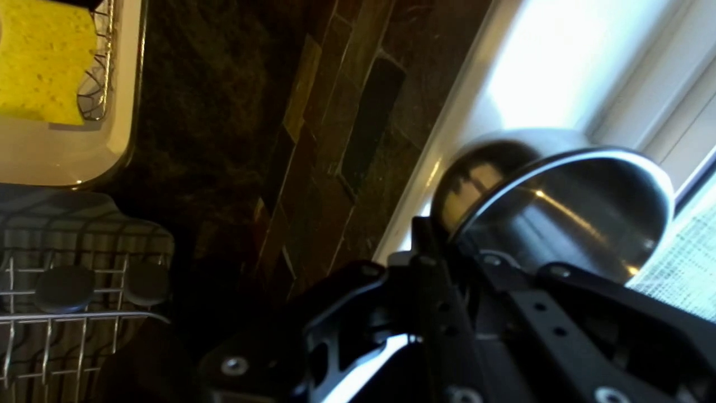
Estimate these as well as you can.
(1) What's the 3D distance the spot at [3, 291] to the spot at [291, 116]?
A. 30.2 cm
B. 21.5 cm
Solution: A
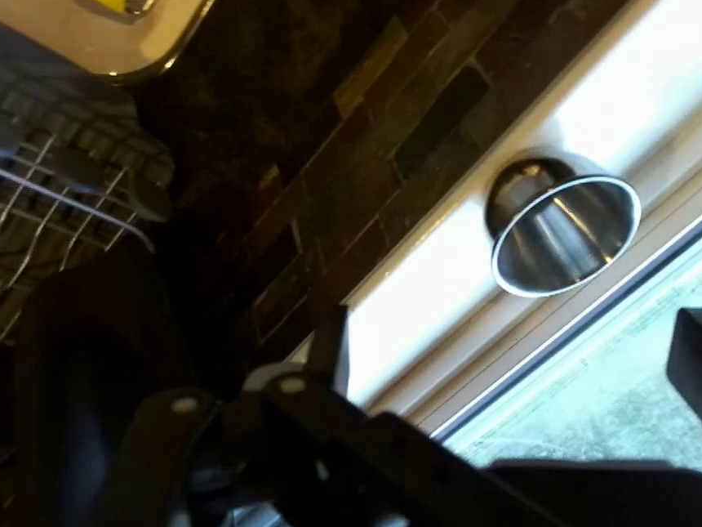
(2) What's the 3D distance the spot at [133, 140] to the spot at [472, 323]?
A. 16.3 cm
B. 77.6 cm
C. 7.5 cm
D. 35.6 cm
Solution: D
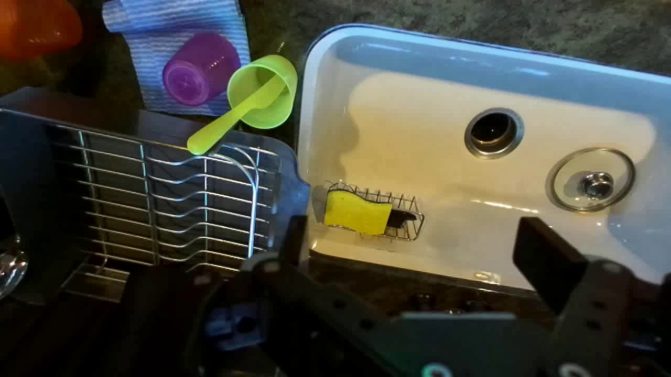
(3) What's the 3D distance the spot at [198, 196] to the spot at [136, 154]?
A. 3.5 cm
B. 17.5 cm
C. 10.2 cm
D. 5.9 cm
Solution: C
